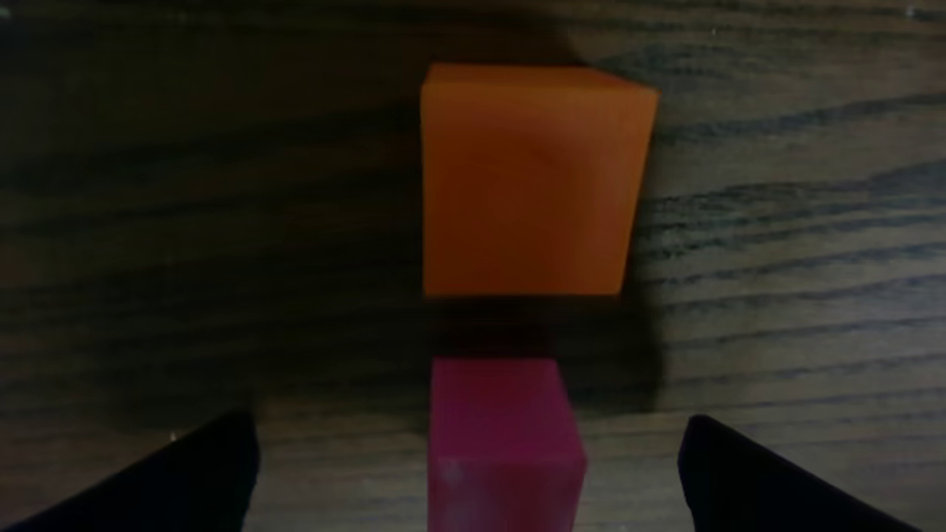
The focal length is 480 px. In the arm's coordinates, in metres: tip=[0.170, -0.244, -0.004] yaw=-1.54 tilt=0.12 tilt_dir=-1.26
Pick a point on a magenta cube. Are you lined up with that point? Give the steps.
Magenta cube: at (503, 442)
Spot straight below the gripper: (463, 444)
Offset right in the picture ≈ 0.005 m
Offset up in the picture ≈ 0.014 m
Picture right, in the arm's axes = (cos(yaw), sin(yaw)) = (cos(-1.54), sin(-1.54)) = (0.031, -1.000)
Picture up, in the arm's axes = (-sin(yaw), cos(yaw)) = (1.000, 0.031)
Move = offset right · picture right + offset up · picture up = 0.005 · (0.031, -1.000) + 0.014 · (1.000, 0.031) = (0.014, -0.005) m
New position = tip + move = (0.170, -0.244) + (0.014, -0.005) = (0.184, -0.249) m
Distance to move = √(0.014² + (-0.005)²) = 0.015 m
Lined up (within 0.02 m)? 0.015 < 0.02, so yes
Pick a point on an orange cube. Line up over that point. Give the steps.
Orange cube: at (534, 176)
Spot straight below the gripper: (463, 444)
Offset right in the picture ≈ 0.008 m
Offset up in the picture ≈ 0.060 m
Picture right, in the arm's axes = (cos(yaw), sin(yaw)) = (cos(-1.54), sin(-1.54)) = (0.031, -1.000)
Picture up, in the arm's axes = (-sin(yaw), cos(yaw)) = (1.000, 0.031)
Move = offset right · picture right + offset up · picture up = 0.008 · (0.031, -1.000) + 0.060 · (1.000, 0.031) = (0.060, -0.006) m
New position = tip + move = (0.170, -0.244) + (0.060, -0.006) = (0.230, -0.250) m
Distance to move = √(0.060² + (-0.006)²) = 0.060 m
Lined up to begin with (within 0.02 m)? 0.060 ≥ 0.02, so no
